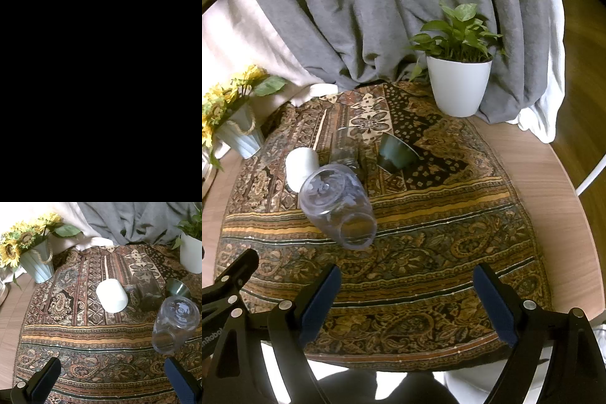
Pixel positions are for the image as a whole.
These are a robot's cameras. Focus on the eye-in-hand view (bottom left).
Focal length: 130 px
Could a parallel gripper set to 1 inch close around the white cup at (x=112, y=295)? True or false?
False

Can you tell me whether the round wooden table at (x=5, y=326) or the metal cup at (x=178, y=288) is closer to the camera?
In the comparison between the round wooden table at (x=5, y=326) and the metal cup at (x=178, y=288), the closer to the camera is the metal cup.

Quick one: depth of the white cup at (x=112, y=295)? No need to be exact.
The range from the camera to the white cup at (x=112, y=295) is 11 inches.

